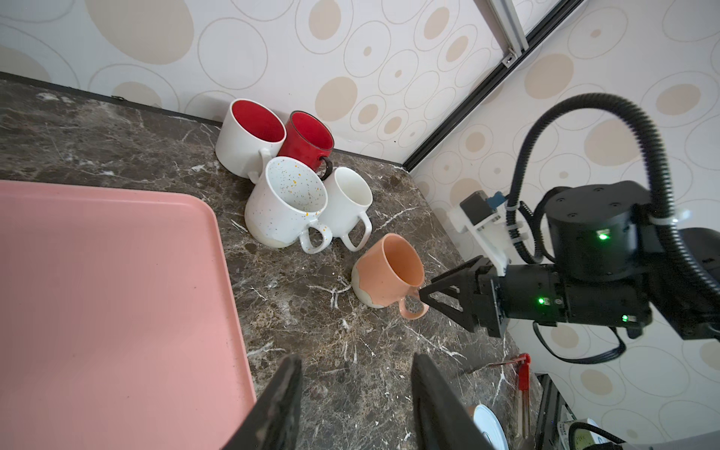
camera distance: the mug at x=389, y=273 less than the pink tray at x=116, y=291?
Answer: no
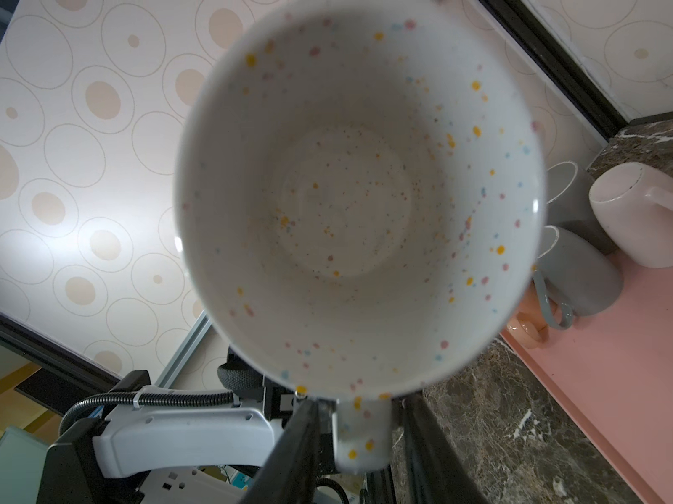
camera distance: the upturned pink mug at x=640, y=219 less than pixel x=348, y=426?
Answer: no
